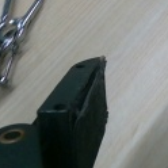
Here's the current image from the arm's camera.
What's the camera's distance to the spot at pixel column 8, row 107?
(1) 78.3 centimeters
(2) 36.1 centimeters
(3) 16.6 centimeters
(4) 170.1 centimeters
(3) 16.6 centimeters
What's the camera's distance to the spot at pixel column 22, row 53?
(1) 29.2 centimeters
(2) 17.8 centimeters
(2) 17.8 centimeters
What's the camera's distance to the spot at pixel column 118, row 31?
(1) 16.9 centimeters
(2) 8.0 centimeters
(1) 16.9 centimeters
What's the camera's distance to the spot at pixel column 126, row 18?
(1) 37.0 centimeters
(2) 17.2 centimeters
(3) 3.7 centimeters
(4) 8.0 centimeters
(2) 17.2 centimeters
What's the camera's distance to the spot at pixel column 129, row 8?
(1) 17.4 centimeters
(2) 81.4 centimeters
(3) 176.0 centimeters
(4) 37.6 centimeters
(1) 17.4 centimeters
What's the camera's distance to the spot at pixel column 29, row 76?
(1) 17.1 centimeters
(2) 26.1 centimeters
(1) 17.1 centimeters
